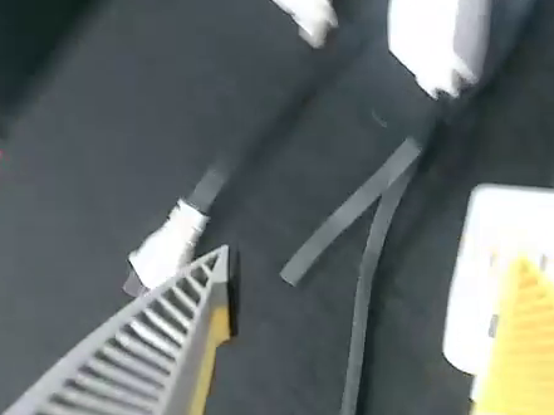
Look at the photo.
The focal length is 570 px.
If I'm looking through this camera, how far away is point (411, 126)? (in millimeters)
235 mm
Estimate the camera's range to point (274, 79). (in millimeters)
314 mm
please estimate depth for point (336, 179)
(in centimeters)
26.1 cm
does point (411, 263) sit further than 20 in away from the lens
no
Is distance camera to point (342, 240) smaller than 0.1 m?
no
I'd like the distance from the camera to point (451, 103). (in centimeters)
22.2 cm
